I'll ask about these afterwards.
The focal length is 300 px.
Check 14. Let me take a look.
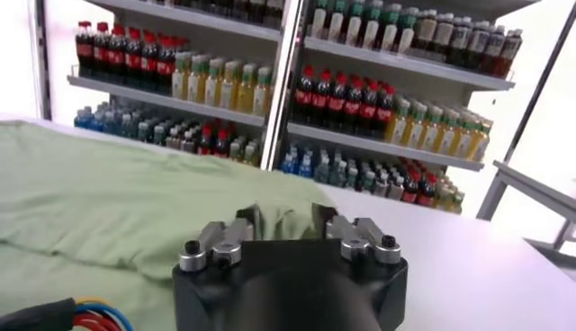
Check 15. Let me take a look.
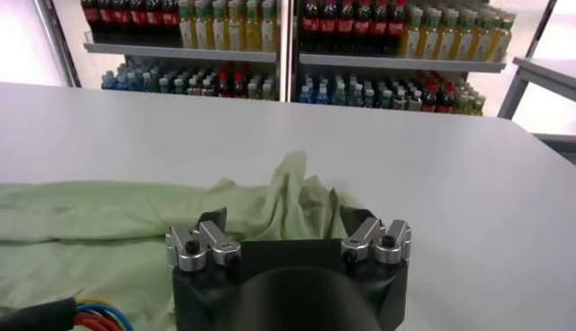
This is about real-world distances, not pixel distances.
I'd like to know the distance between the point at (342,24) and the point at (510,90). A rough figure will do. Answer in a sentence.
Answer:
distance from the point at (342,24) to the point at (510,90) is roughly 0.7 meters
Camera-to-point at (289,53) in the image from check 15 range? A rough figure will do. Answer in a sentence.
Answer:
Along the camera's viewing axis, the point at (289,53) in the image from check 15 is 1.2 meters out.
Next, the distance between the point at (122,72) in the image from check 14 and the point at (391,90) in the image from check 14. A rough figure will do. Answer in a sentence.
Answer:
Taking depth into account, the point at (122,72) in the image from check 14 and the point at (391,90) in the image from check 14 are 1.2 meters apart.
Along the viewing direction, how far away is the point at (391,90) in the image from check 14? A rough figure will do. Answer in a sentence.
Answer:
The camera's distance to the point at (391,90) in the image from check 14 comes out to 1.2 meters.
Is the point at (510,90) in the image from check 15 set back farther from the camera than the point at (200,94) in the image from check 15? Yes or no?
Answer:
No
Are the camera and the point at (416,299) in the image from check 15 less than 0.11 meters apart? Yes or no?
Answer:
No
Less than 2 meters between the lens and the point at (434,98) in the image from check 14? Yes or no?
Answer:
Yes
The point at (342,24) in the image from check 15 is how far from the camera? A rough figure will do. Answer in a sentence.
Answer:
The distance between the lens and the point at (342,24) in the image from check 15 is 1.2 meters.
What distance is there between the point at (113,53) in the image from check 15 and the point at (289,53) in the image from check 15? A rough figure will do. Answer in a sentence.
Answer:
The vector from the point at (113,53) in the image from check 15 to the point at (289,53) in the image from check 15 has a length of 0.8 meters.
